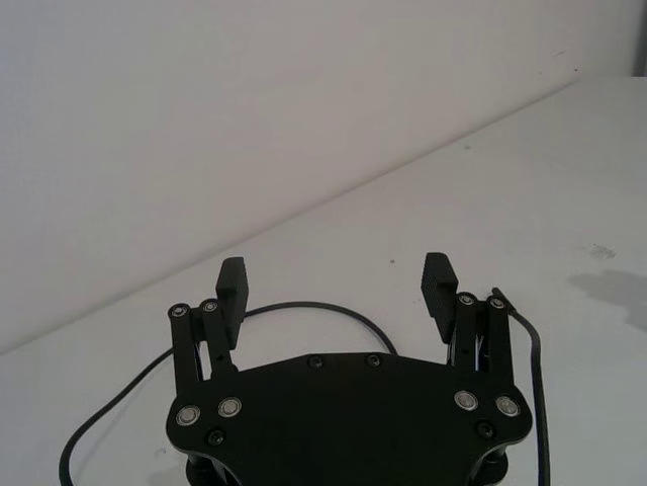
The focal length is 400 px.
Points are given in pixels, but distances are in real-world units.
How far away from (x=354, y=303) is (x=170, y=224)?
21.2cm

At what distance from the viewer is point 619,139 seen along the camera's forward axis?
16.36 inches

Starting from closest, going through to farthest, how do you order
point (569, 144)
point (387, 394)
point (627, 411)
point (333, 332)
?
point (387, 394)
point (627, 411)
point (333, 332)
point (569, 144)

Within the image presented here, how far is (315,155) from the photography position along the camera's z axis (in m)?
0.449

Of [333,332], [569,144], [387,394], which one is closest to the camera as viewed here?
[387,394]

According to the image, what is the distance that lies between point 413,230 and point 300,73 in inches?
7.56

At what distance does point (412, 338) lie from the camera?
0.281 m

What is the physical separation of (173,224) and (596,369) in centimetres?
37.3

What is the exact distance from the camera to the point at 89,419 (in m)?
0.297

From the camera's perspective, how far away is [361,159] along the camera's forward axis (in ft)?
1.560

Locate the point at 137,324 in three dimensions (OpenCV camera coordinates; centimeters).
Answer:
(-17.9, 8.3, 37.8)

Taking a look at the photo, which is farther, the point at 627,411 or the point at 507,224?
the point at 507,224

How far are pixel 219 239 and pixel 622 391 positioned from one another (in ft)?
1.205

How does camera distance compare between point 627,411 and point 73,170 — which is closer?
point 627,411

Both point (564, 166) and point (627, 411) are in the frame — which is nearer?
point (627, 411)

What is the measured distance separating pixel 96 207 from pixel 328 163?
0.241m

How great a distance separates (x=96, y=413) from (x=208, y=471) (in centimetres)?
26.7

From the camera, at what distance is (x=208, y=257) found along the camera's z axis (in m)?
0.442

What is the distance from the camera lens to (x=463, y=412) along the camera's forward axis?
0.302ft

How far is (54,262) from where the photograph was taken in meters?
0.366

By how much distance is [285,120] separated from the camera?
416 millimetres

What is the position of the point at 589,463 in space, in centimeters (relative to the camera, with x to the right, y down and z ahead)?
(12.8, 11.0, 19.1)

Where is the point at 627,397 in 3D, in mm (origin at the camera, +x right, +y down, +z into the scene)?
(162, 86, 211)
